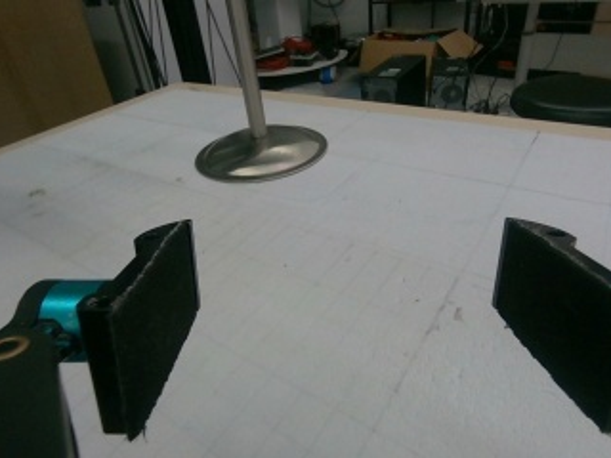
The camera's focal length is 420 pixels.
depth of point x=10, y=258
approx. 34.0 cm
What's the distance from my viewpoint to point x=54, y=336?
approx. 6.8 cm
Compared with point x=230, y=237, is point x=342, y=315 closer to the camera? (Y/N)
Y
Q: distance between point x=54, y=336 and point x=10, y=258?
approx. 33.9 cm
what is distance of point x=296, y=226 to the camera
approx. 33.5 cm
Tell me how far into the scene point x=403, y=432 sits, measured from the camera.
approx. 18.8 cm
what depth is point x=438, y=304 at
approx. 25.0 cm
